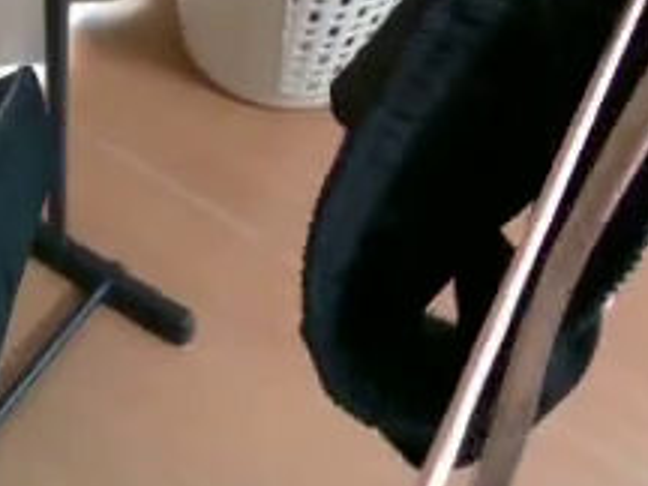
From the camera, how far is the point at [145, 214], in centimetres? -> About 129.2 cm.
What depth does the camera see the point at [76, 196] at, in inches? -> The depth is 50.7 in.
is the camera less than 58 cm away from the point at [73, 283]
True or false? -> False
